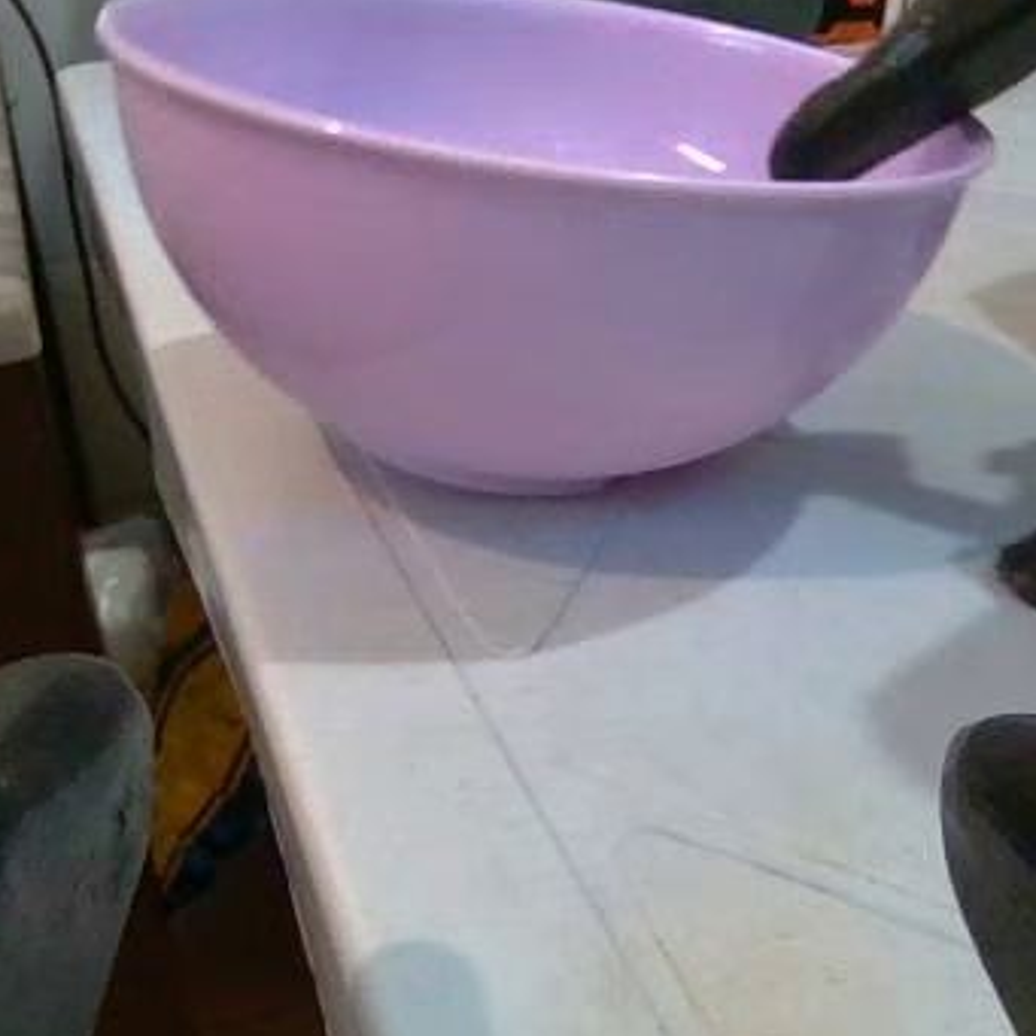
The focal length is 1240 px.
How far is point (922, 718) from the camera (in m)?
0.168
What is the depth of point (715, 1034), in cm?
12.7
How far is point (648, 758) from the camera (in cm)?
16.2
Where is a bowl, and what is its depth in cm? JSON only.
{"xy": [521, 211], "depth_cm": 15.3}
